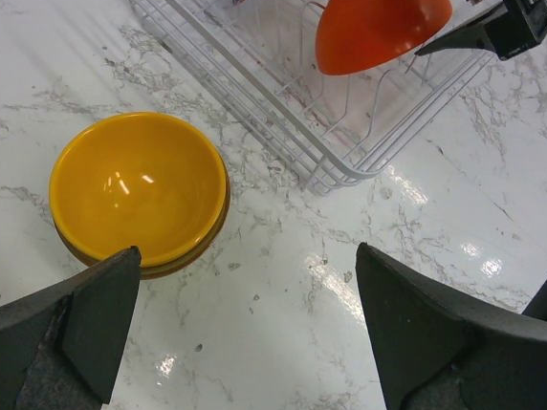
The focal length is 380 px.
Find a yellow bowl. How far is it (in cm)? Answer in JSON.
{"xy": [138, 181], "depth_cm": 27.5}
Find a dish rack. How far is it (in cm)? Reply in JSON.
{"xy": [336, 128], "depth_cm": 38.2}
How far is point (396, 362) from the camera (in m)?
0.108
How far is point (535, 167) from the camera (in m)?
0.395
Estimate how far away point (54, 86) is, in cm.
36.3
